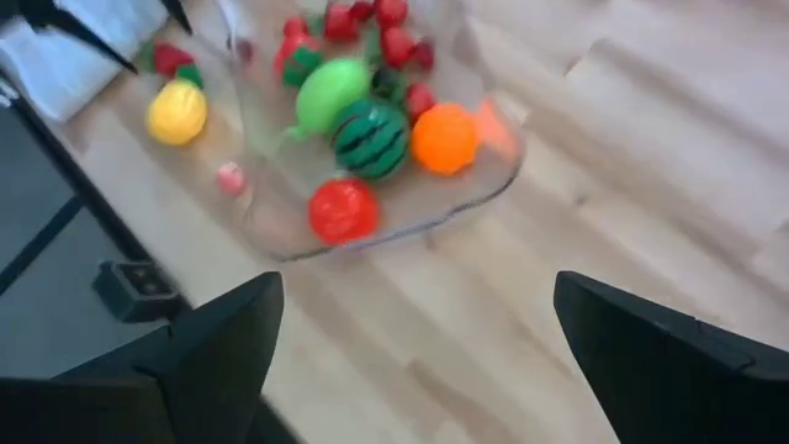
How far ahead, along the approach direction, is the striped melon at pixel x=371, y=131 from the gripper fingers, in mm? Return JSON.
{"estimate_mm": 194}
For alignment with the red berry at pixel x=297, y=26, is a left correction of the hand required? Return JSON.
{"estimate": true}
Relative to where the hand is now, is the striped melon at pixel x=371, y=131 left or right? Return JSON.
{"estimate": "left"}
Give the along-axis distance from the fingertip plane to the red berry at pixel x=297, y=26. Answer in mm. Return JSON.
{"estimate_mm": 305}
